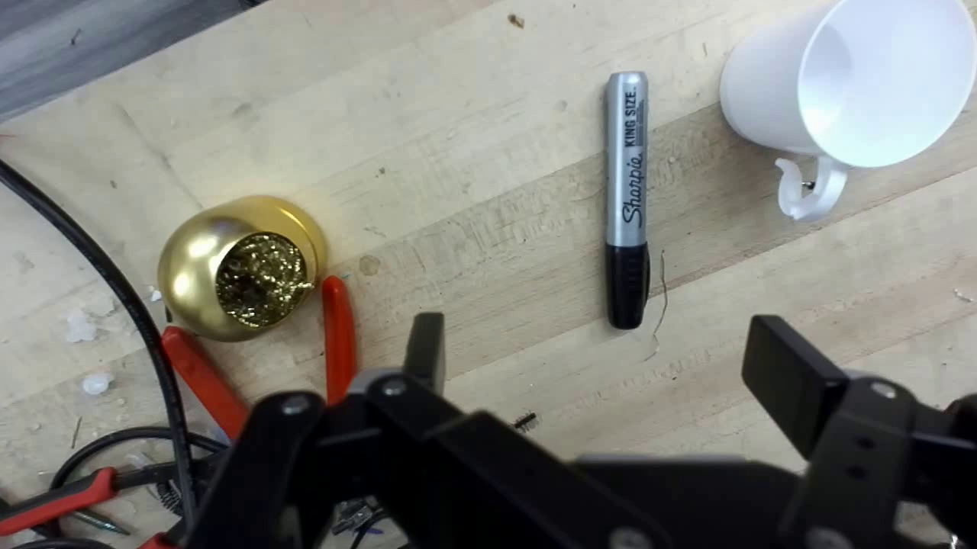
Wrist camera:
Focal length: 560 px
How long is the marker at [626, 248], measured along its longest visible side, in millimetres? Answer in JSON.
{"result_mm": 139}

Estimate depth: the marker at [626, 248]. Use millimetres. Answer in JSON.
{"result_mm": 306}

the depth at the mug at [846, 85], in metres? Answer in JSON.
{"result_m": 0.295}

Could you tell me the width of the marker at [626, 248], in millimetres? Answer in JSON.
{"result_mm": 20}

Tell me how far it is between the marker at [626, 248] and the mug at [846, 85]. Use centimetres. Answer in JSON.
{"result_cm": 14.2}

